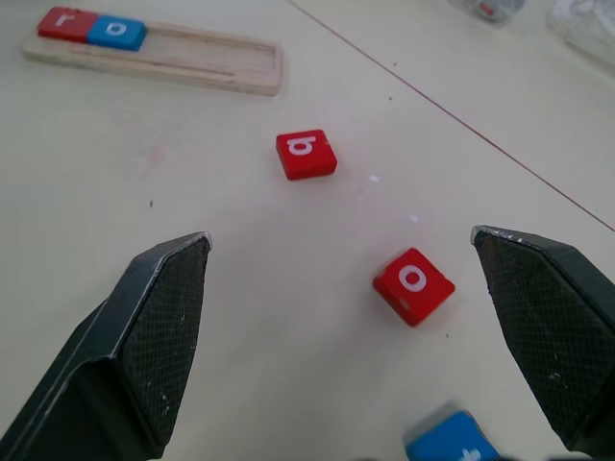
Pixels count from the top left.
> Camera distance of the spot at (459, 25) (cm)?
Somewhere near 35.6 cm.
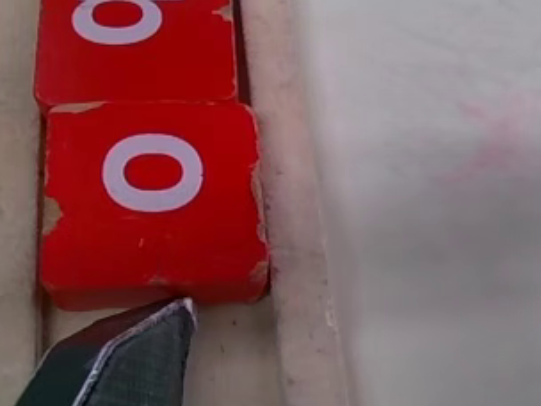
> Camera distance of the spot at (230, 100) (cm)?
Somewhere near 11.4 cm.
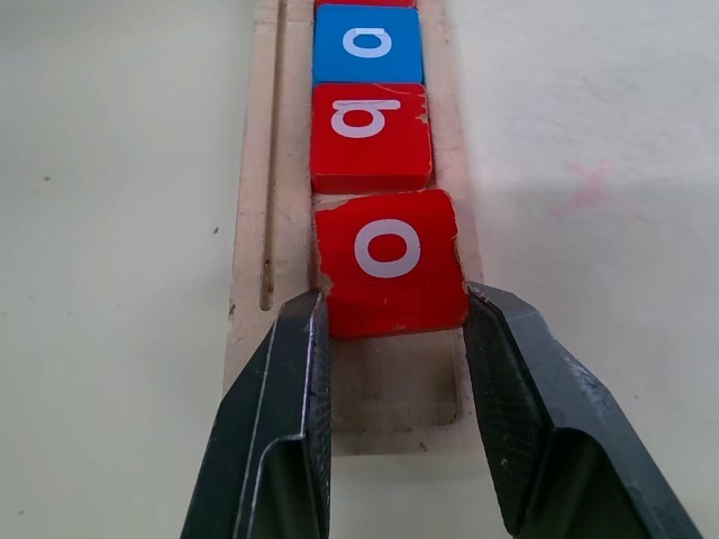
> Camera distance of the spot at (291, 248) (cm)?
Somewhere near 11.0 cm.
